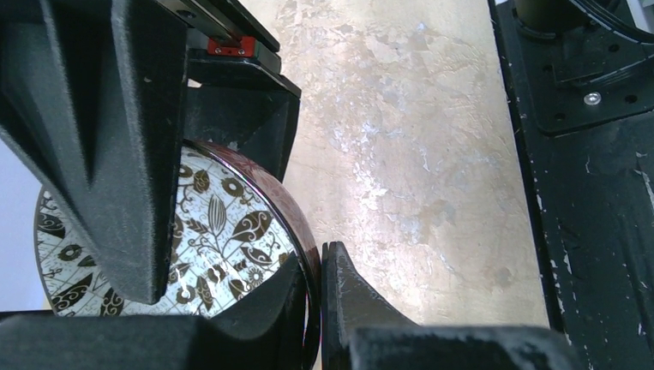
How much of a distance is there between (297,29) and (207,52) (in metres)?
0.33

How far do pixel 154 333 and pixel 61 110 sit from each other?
9.4 cm

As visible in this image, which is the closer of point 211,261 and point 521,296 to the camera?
point 211,261

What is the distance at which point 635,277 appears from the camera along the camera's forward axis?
207mm

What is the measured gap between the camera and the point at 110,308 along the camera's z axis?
15.9cm

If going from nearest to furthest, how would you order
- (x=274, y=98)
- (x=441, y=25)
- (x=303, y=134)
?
(x=274, y=98) → (x=441, y=25) → (x=303, y=134)

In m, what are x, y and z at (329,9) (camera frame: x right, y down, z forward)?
(0.003, -0.203, 0.427)

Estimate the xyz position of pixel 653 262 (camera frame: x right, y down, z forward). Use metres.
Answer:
(0.190, 0.045, 0.204)

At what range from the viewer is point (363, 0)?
401 mm

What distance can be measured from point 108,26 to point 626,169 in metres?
0.28

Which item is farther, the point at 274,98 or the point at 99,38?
the point at 274,98

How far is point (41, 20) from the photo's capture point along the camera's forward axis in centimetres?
10.0

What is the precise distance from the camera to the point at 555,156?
25.1 centimetres

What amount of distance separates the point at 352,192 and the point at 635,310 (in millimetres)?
215

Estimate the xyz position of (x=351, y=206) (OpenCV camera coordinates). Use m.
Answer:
(0.022, 0.020, 0.333)

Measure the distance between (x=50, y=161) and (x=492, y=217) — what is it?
0.26 m

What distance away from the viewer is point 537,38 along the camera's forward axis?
10.68 inches

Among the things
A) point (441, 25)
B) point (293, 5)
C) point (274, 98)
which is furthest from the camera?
point (293, 5)

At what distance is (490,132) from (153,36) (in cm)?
25.9

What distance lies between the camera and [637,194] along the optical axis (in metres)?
0.22

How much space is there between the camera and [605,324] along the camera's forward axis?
0.21 meters

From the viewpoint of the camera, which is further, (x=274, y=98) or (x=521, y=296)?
(x=521, y=296)

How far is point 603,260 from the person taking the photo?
8.59 inches
